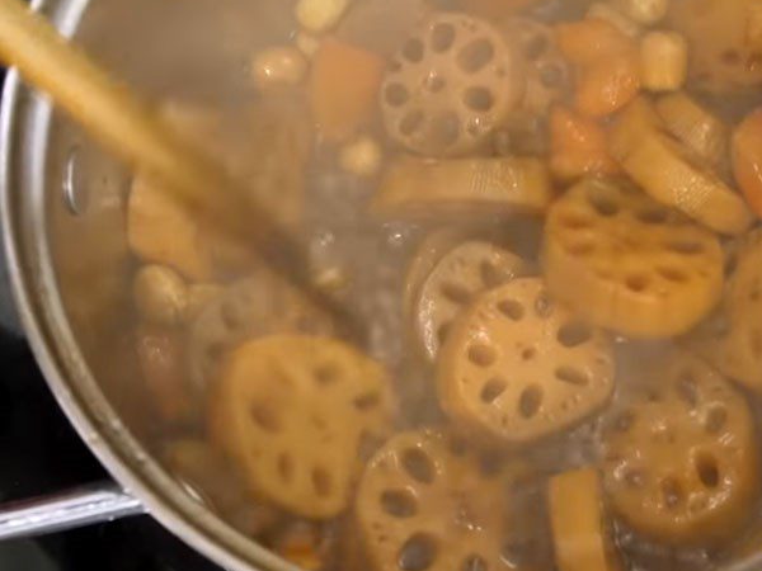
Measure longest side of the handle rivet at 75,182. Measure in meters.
My estimate is 0.017 m.

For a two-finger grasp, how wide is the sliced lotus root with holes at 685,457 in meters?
Approximately 0.047 m.

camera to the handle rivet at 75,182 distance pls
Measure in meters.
It's 0.489 m away.

